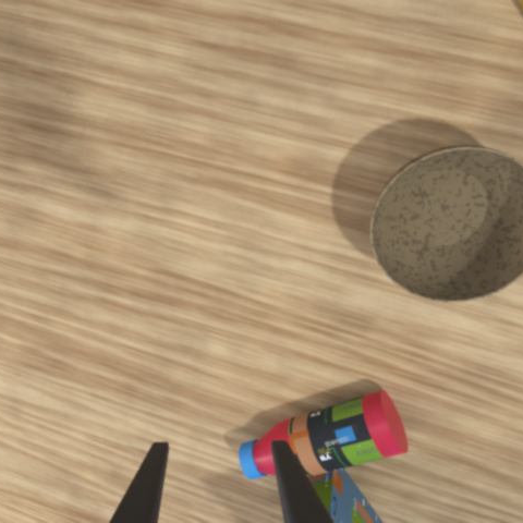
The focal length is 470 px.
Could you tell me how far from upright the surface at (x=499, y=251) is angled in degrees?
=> Around 30 deg.
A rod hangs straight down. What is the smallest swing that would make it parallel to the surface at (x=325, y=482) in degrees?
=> Around 0 deg.
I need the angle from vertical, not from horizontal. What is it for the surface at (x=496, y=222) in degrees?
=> Around 44 deg.
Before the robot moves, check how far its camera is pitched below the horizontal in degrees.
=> Around 65 deg.
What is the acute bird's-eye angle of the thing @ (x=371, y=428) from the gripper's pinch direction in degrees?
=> Around 32 deg.
